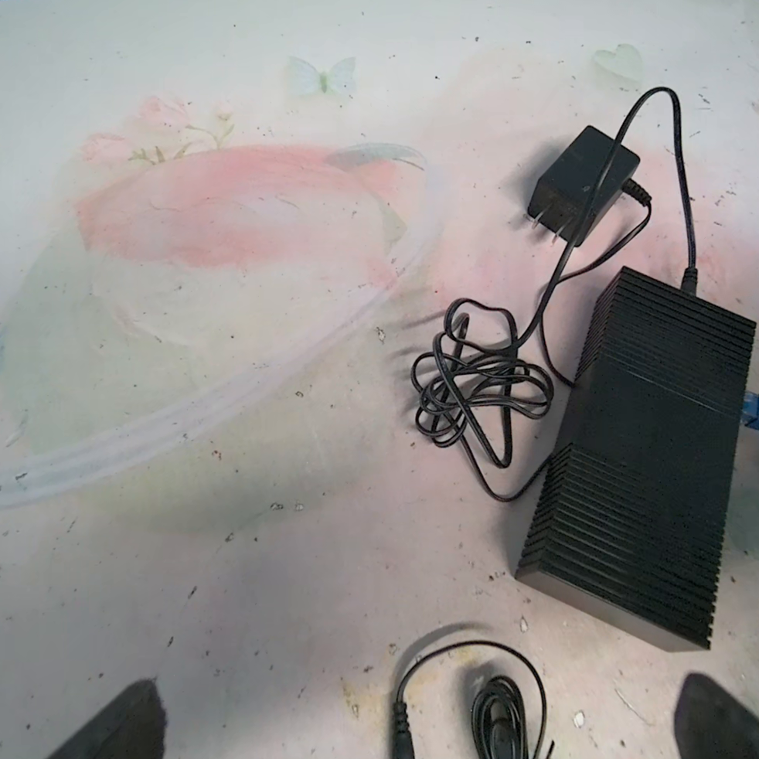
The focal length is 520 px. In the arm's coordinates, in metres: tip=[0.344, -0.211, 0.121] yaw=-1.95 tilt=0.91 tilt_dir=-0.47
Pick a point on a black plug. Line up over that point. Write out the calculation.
Black plug: pixel (561, 193)
Going straight down, the gripper lands at: (378, 682)
Error right in the picture ≈ 0.088 m
Error up in the picture ≈ 0.206 m
Picture right, in the arm's axes = (cos(yaw), sin(yaw)) = (cos(-1.95), sin(-1.95)) = (-0.370, -0.929)
Picture up, in the arm's axes = (-sin(yaw), cos(yaw)) = (0.929, -0.370)
Move = error right * picture right + error up * picture up = 0.088 * (-0.370, -0.929) + 0.206 * (0.929, -0.370) = (0.159, -0.158) m
Goal = tip + move = (0.344, -0.211) + (0.159, -0.158) = (0.503, -0.369) m
Distance to move = sqrt(0.159^2 + (-0.158)^2) = 0.224 m
Lined up to begin with (within 0.02 m)? 0.224 >= 0.02, so no
